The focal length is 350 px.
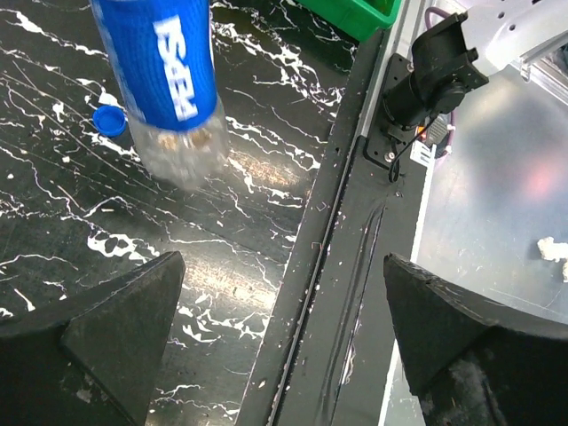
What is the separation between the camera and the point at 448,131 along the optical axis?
552 mm

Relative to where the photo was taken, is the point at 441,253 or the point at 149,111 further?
the point at 441,253

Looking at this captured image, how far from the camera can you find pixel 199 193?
0.386 metres

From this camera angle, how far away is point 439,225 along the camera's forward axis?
1.652ft

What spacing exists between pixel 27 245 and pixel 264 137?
10.74 inches

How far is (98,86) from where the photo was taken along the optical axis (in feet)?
1.226

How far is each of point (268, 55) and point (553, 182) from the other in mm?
563

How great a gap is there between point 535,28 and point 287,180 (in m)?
0.298

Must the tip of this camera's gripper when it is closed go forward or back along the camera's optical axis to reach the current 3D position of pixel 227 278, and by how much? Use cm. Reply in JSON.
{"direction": "forward", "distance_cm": 22.7}

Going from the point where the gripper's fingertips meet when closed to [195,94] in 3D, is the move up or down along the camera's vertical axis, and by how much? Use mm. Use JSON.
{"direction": "up", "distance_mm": 83}

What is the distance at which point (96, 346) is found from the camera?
83 mm

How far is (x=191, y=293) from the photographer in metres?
0.359

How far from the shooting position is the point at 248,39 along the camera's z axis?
1.511ft

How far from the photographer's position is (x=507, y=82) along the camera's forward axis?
65.3cm

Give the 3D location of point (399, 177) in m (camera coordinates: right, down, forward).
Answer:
(0.164, -0.055, 0.495)

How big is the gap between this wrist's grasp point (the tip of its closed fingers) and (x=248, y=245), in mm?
248

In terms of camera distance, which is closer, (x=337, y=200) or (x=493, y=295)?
(x=337, y=200)

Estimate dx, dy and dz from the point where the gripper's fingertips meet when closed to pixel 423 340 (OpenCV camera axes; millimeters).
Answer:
(45, 19, -43)

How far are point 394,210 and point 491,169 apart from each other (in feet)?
0.751

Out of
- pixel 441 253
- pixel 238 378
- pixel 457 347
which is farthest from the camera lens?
pixel 441 253

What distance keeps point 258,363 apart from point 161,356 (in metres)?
0.266

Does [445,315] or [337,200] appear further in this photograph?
[337,200]

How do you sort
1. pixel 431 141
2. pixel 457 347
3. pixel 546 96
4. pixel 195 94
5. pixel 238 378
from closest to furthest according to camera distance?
pixel 457 347
pixel 195 94
pixel 238 378
pixel 431 141
pixel 546 96

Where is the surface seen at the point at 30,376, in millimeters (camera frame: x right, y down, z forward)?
(-46, 29, 62)

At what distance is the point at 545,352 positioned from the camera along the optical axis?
0.187 ft

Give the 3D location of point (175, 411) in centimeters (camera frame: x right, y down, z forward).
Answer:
(-10.5, 18.7, 32.8)

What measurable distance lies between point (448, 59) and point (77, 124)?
40.9 cm
